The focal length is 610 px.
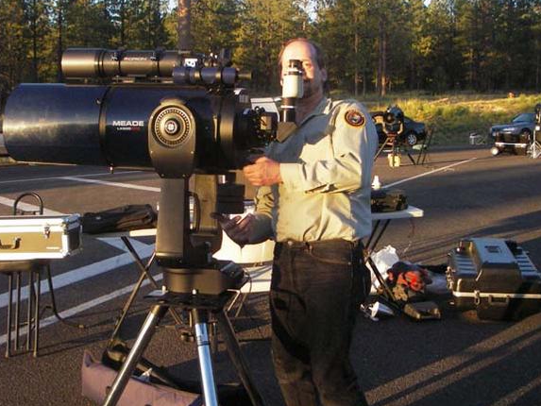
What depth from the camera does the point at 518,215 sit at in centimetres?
963

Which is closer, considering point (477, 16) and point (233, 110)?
point (233, 110)

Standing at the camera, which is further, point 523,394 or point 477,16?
point 477,16

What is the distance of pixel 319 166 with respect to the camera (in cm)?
226

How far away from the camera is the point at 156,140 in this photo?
203cm

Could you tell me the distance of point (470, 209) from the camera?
33.6 feet

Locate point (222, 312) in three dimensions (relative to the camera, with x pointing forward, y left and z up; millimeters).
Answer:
(2259, 179, -405)

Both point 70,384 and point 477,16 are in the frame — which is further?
point 477,16

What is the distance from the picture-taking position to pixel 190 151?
6.57ft

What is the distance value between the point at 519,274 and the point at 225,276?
3.49 m

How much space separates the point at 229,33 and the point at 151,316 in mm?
57366

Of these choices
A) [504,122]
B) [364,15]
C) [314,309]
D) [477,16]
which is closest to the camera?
[314,309]

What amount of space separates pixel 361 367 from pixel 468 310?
1.53 meters

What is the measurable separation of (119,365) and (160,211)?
5.23 ft

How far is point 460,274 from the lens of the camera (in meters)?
4.99

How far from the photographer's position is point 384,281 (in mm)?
5219

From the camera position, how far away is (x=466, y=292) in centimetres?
493

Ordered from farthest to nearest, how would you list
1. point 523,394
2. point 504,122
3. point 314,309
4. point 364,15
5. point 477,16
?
point 477,16 → point 364,15 → point 504,122 → point 523,394 → point 314,309

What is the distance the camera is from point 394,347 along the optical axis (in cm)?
435

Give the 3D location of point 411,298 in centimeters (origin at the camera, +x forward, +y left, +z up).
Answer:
(523, -120, -82)

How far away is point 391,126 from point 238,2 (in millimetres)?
45217

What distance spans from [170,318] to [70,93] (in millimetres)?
3069

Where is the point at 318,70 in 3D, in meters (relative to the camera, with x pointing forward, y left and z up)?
(2.52, -0.20, 0.55)
